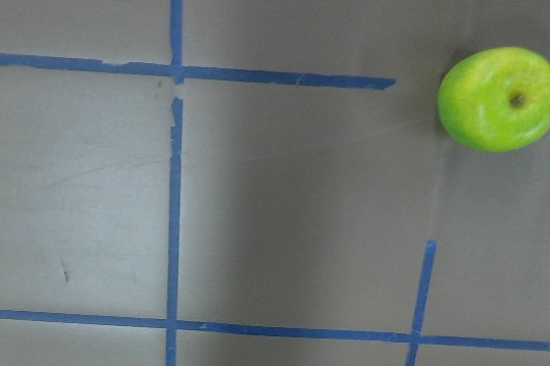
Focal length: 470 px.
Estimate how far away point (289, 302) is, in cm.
46.2
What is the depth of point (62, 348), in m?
0.479
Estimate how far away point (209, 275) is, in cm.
45.5
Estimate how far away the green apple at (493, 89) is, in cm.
35.0
